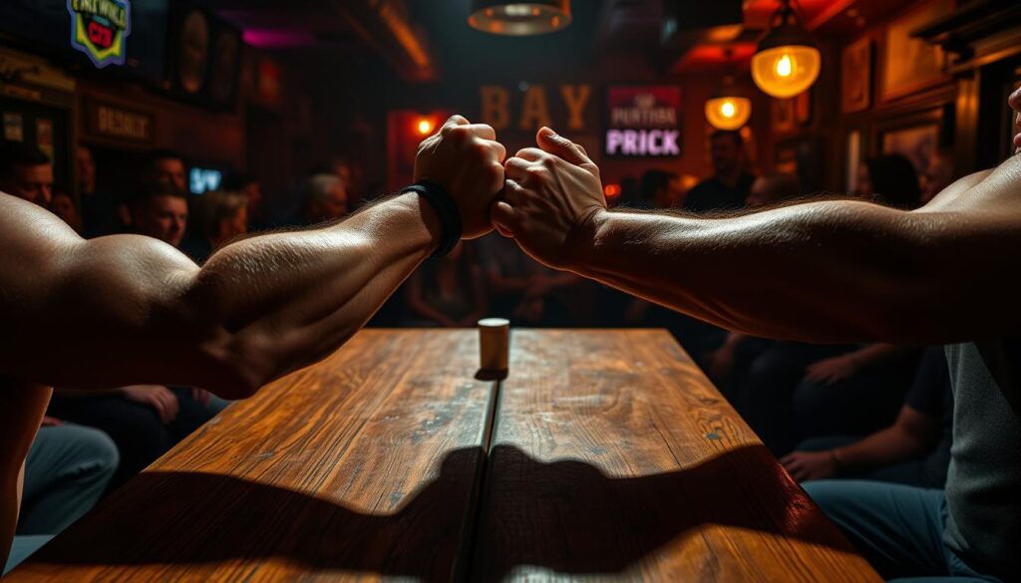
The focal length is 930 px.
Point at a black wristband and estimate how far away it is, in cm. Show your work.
Position in the image: (441, 211)
Edges: (426, 179), (455, 246)
Size in the image = sqrt((455 - 426)^2 + (246 - 179)^2) = 73 px
Physical size ≈ 7.0 cm
Depth = focal length * physical size / size in the image = 930 * 7.0 / 73 = 89.2 cm
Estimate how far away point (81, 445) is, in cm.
120.8
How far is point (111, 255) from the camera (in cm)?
68.9
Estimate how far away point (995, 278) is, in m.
0.689
